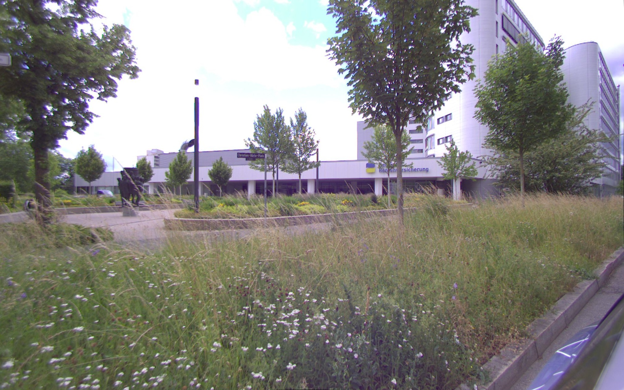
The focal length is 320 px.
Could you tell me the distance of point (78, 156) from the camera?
31.2m

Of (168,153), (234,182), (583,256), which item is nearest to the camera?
(583,256)

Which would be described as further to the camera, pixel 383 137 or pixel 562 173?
pixel 383 137

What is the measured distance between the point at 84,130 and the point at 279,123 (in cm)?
1145

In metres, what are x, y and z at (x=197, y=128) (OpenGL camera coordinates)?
(-4.84, 2.66, -14.20)

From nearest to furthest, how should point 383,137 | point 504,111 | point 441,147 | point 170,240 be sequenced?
1. point 170,240
2. point 504,111
3. point 383,137
4. point 441,147

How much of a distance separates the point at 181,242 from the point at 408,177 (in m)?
46.3

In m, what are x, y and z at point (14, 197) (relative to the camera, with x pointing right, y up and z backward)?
(-17.31, -0.35, -19.06)

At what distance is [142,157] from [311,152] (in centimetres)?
2418

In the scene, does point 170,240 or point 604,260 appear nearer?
point 170,240

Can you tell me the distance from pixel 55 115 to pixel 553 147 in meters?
24.7

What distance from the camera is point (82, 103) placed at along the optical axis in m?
11.9

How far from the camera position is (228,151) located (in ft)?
200

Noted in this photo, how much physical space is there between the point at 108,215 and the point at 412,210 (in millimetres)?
21583

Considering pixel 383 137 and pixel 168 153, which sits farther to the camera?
pixel 168 153

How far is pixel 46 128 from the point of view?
9.64m

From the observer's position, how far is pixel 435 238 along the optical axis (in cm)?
631

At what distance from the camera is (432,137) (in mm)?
54654

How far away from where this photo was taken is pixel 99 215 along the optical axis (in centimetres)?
2241

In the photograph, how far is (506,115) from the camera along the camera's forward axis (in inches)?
468

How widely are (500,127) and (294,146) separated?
46.0 ft

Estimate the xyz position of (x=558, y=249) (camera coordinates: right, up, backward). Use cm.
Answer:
(486, -109, -624)

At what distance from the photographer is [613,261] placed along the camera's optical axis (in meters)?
6.32
